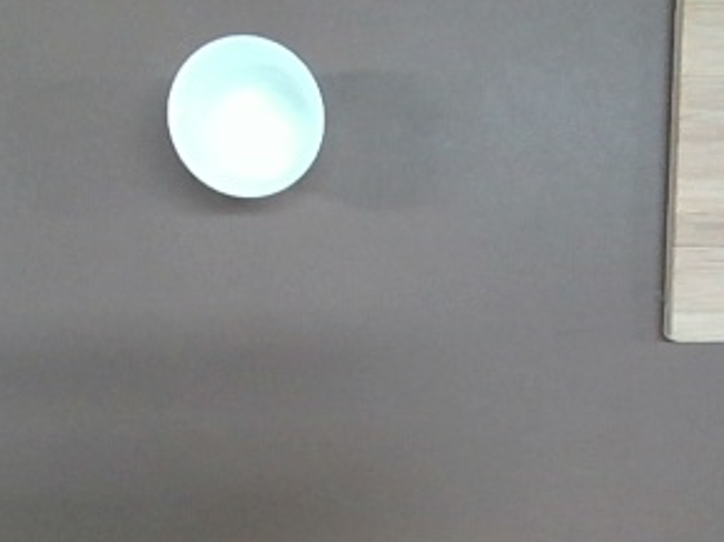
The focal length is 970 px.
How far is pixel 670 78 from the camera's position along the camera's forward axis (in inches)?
21.80

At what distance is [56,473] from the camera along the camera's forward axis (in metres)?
0.581

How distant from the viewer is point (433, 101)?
560 mm

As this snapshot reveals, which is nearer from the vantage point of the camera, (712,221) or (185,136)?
(185,136)

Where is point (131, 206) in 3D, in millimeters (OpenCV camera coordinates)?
(-132, -36, 571)

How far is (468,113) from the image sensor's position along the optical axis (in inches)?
22.04

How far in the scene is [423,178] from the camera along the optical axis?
563 mm

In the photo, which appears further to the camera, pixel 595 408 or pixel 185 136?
pixel 595 408

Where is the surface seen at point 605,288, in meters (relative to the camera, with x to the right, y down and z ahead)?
(0.142, 0.011, 0.562)

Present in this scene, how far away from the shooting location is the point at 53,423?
0.580m

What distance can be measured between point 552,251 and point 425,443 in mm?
136

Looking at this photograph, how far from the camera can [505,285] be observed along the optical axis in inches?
22.23

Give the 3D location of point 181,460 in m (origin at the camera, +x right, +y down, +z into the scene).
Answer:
(-0.109, 0.115, 0.578)

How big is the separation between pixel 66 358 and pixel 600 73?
350 millimetres

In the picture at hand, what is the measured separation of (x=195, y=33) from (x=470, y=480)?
302mm

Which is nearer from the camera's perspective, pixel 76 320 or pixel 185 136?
pixel 185 136

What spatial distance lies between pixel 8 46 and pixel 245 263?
178 millimetres

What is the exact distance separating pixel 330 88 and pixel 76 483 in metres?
0.279

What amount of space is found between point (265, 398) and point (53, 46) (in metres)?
0.231

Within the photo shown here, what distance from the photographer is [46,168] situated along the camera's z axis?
1.874 ft

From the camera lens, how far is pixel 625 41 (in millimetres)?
554
